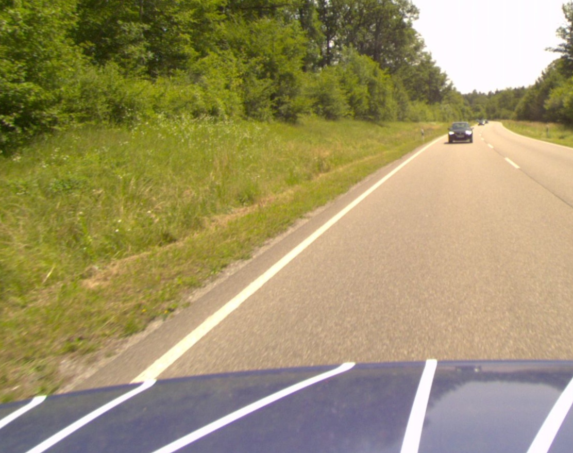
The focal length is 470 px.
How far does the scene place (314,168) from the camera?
15.4 m

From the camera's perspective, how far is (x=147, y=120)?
1673 cm

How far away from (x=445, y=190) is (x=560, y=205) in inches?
122

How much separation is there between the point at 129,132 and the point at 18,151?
4425 millimetres

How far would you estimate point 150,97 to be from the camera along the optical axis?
1637 centimetres

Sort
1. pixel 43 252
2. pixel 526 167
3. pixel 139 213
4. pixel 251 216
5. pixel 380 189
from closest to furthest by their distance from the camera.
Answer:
pixel 43 252 → pixel 139 213 → pixel 251 216 → pixel 380 189 → pixel 526 167

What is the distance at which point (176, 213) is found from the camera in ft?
31.7

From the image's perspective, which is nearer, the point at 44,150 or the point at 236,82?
the point at 44,150

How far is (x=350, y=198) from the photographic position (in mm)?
10707

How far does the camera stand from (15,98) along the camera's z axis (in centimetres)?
1005

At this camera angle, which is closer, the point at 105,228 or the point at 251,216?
the point at 105,228

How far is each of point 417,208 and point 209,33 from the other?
19.4 m

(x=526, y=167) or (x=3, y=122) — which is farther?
(x=526, y=167)

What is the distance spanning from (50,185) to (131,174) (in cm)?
175

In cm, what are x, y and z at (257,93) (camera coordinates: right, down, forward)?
(-139, -660, 2426)

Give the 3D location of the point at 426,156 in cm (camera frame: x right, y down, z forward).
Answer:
(644, -309, 2117)

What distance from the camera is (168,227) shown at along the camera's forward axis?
26.9 feet

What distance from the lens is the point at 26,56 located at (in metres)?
11.2

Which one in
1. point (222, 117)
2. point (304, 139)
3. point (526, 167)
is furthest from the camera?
point (304, 139)

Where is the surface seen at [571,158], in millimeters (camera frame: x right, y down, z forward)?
(11172, -2383, 16411)

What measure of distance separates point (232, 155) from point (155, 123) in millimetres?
2979

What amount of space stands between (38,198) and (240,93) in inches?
630

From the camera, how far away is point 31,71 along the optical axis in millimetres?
11103
